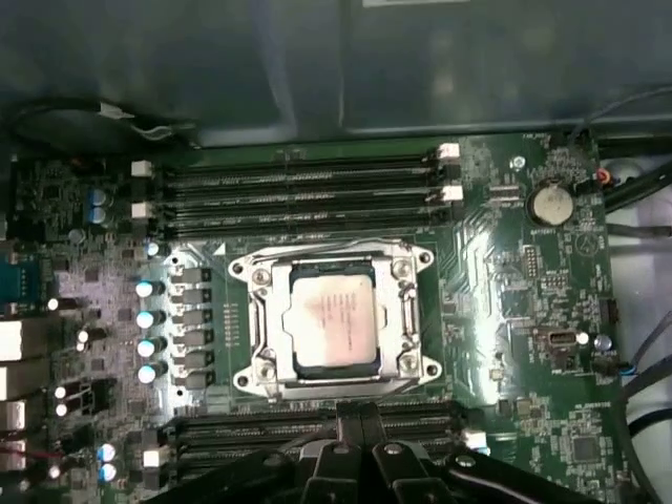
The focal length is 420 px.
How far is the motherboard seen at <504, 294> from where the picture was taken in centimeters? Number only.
21.1
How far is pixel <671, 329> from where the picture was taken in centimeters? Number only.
22.2
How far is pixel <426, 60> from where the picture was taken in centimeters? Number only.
14.7
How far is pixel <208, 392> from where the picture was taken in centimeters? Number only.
20.6
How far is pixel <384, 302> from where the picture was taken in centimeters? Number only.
20.2
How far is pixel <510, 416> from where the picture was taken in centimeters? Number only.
20.6
